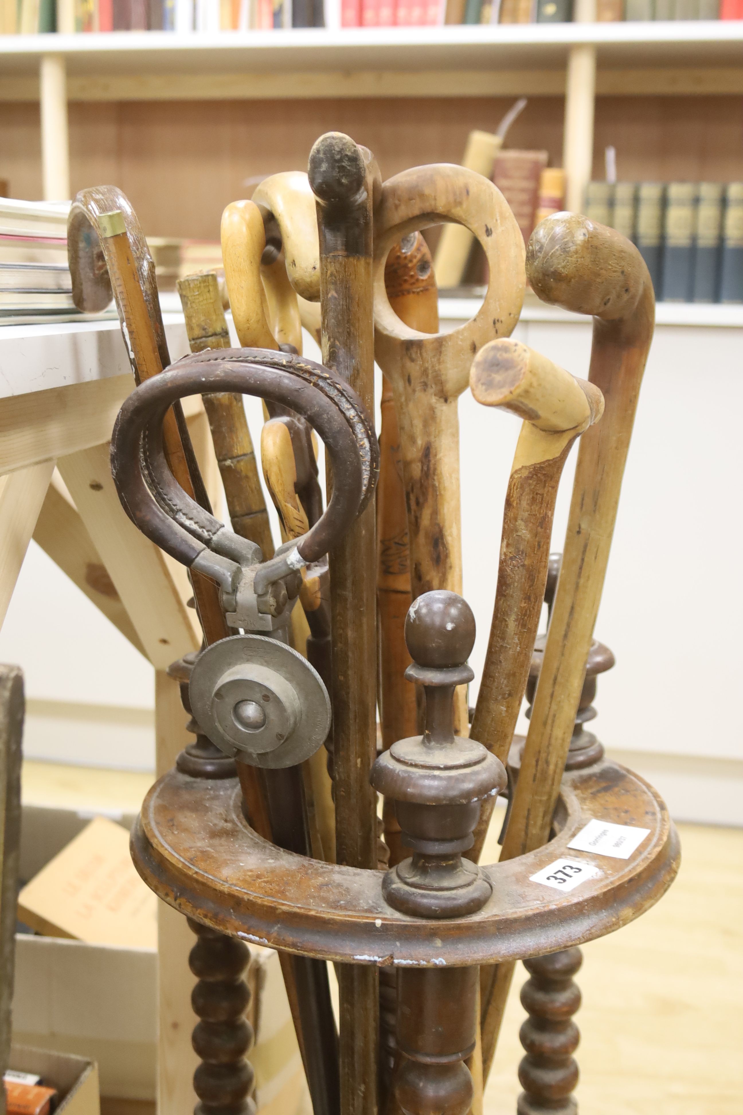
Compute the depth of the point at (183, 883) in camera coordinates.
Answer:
962 mm
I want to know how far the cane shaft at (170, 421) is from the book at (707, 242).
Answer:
1531 mm
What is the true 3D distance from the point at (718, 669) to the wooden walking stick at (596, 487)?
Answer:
1499 mm
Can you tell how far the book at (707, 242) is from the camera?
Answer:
2343 mm
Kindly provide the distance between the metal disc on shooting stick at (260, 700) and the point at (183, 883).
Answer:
135 mm
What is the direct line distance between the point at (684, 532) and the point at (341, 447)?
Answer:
1608 mm
